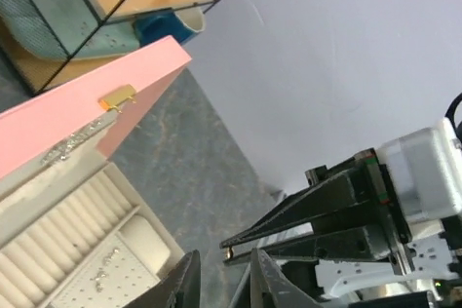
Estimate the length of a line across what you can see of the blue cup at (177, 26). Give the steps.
Actual size ≈ 11.1 cm
Opposite edges: (136, 34), (204, 22)
Apparent size = √((204 − 136)² + (34 − 22)²) = 69 px
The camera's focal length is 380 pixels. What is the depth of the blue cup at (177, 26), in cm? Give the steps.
Distance = focal length × actual size / apparent size = 380 × 11.1 / 69 = 61.1 cm
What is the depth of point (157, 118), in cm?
66.2
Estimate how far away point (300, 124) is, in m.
0.817
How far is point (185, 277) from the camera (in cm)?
11.2
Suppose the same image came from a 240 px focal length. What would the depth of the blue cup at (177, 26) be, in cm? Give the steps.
Distance = focal length × actual size / apparent size = 240 × 11.1 / 69 = 38.6 cm
